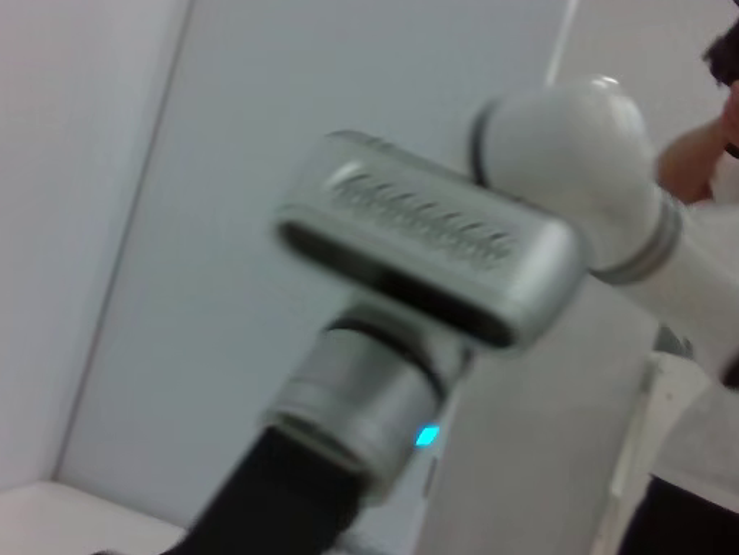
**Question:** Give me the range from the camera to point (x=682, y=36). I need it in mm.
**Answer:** 1900 millimetres

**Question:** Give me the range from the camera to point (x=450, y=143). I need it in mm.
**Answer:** 939 millimetres

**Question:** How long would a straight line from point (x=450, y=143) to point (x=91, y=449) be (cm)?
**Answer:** 51.3 centimetres

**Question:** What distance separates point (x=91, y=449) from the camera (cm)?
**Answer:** 95.3 centimetres

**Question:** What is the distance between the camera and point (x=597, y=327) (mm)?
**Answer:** 1995 millimetres

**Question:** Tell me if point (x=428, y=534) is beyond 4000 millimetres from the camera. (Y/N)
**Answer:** N

